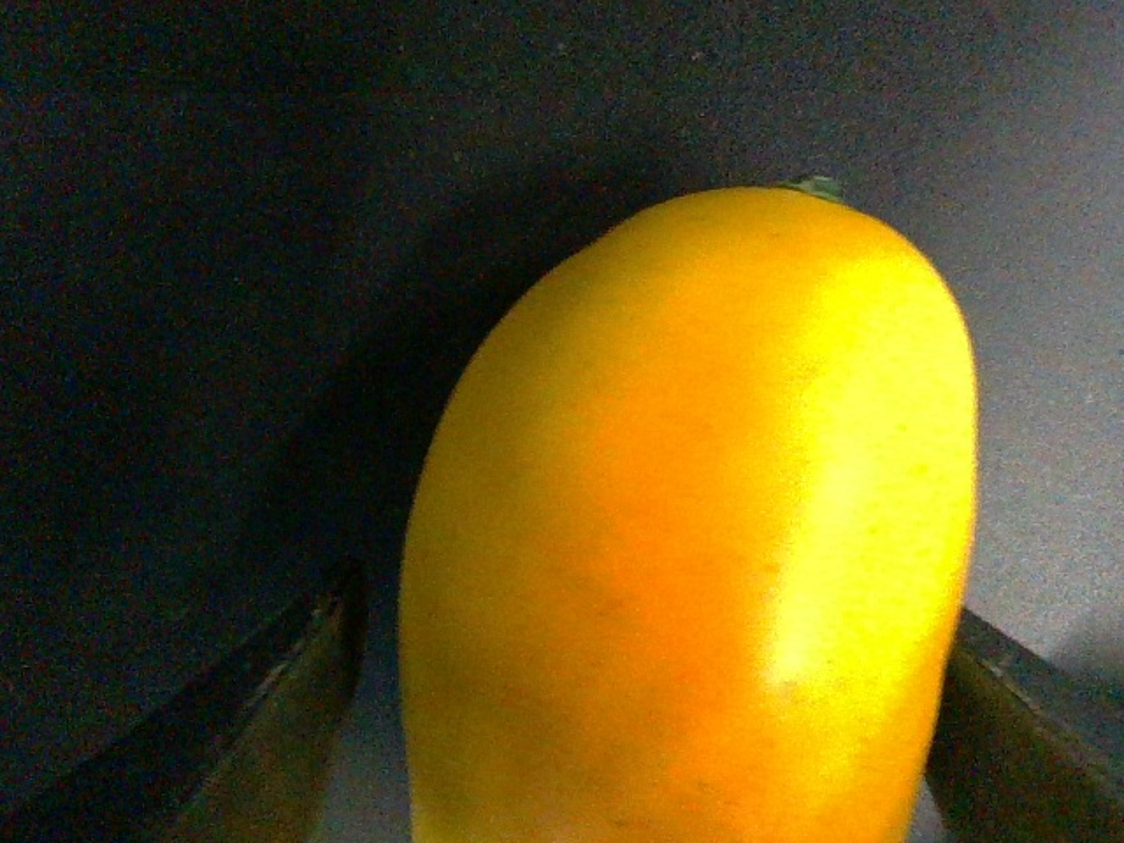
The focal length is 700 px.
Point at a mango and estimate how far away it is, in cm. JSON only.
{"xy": [703, 510], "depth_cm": 6.3}
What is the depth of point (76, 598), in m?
0.120
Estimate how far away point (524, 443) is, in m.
0.068
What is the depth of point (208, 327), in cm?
11.2
